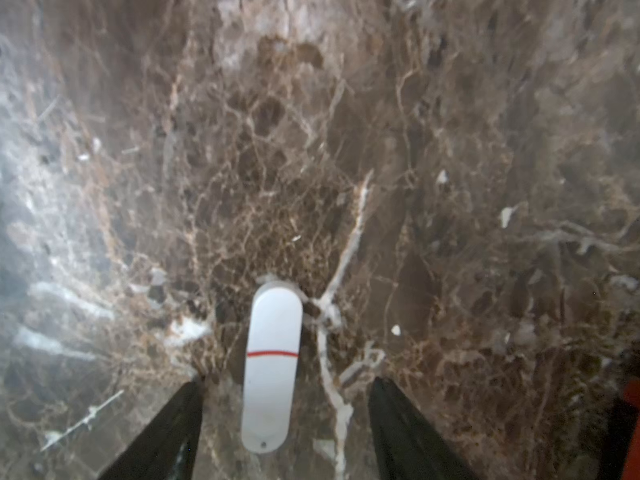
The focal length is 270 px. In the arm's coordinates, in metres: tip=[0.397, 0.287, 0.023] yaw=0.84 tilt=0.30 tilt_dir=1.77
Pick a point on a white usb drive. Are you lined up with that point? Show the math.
White usb drive: pixel (269, 368)
Where the gripper would land: (289, 394)
Gap right in the image ≈ -0.007 m
Gap up in the image ≈ 0.012 m
Image right, in the arm's axes = (cos(yaw), sin(yaw)) = (cos(0.84), sin(0.84)) = (0.667, 0.745)
Image up, in the arm's axes = (-sin(yaw), cos(yaw)) = (-0.745, 0.667)
Move = gap right · image right + gap up · image up = -0.007 · (0.667, 0.745) + 0.012 · (-0.745, 0.667) = (-0.014, 0.003) m
Target = tip + move = (0.397, 0.287) + (-0.014, 0.003) = (0.383, 0.290) m
Distance to move = √((-0.014)² + 0.003²) = 0.014 m
Lined up (within 0.02 m)? 0.014 < 0.02, so yes
